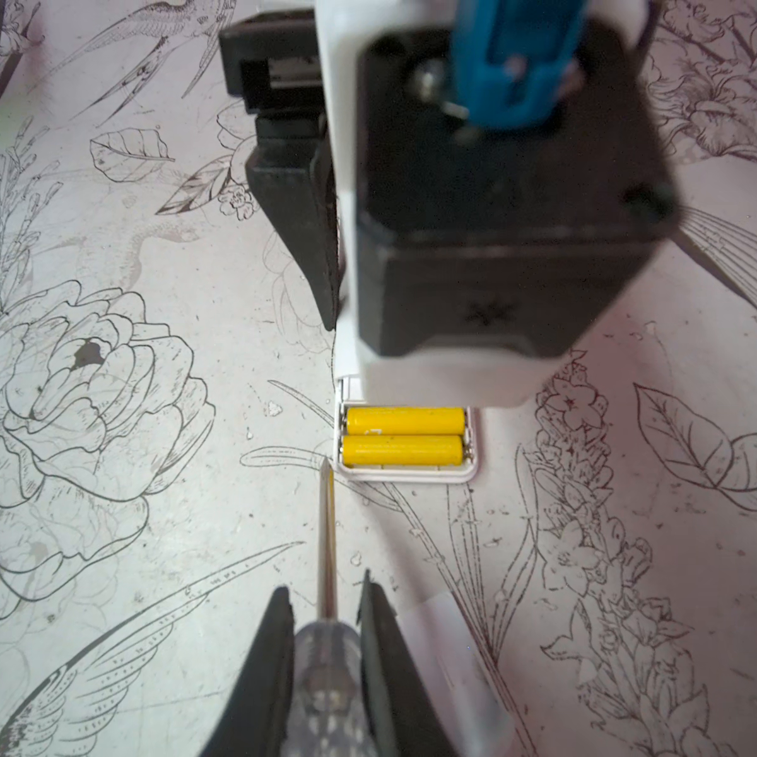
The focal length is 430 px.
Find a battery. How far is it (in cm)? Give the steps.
Pixel: (417, 421)
Opposite edges: (346, 420), (465, 422)
Size in pixels = sqrt((465 - 346)^2 + (422 - 420)^2) = 119 px
Real size ≈ 4.3 cm
Distance from the camera = focal length * real size / size in pixels = 430 * 4.3 / 119 = 15.5 cm
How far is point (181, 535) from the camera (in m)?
0.17
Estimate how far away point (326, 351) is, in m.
0.19
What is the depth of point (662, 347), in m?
0.17
